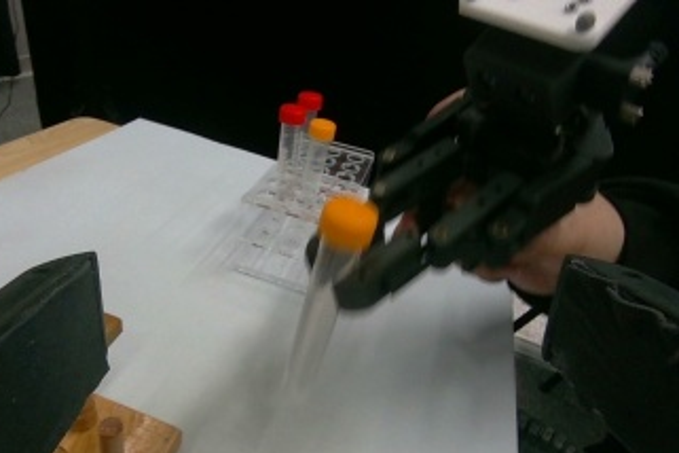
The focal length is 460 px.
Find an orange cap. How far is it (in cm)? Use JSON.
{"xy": [347, 221], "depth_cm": 16.8}
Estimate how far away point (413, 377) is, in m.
0.328
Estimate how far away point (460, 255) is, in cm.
18.4
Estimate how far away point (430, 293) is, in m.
0.412
